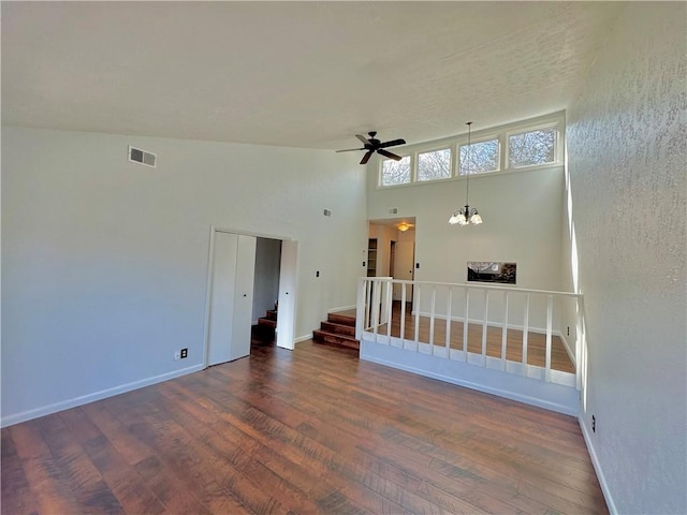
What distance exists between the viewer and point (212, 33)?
1.59 m

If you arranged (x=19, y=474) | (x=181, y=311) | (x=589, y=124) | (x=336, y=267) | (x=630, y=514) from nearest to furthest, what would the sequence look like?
(x=630, y=514), (x=19, y=474), (x=589, y=124), (x=181, y=311), (x=336, y=267)

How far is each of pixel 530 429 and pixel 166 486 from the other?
3.08 meters

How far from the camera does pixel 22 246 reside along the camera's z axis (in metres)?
2.54

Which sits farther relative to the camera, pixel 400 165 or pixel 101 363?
pixel 400 165

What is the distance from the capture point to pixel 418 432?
2.66 meters

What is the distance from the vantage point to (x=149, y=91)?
7.02 ft

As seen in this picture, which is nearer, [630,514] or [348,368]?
[630,514]

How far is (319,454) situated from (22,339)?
9.13 feet

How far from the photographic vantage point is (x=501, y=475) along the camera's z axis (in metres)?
2.13

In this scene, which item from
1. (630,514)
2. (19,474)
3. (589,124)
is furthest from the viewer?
(589,124)

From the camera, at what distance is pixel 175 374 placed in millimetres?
3701

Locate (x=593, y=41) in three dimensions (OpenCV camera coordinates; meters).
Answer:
(1.97, -1.70, 2.29)

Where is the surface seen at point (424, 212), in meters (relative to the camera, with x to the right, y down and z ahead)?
(2.02, -1.11, 7.23)

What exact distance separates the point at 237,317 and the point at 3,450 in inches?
101

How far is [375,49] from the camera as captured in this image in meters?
1.96

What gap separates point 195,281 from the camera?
12.7 ft

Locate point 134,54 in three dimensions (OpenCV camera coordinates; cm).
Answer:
(-120, -117, 167)

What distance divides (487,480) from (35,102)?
4.23 metres

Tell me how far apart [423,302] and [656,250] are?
6.43 m

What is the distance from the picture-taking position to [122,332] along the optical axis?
3.22 metres

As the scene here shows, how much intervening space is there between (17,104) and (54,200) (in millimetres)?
913

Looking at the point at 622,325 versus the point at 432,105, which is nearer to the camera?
the point at 622,325
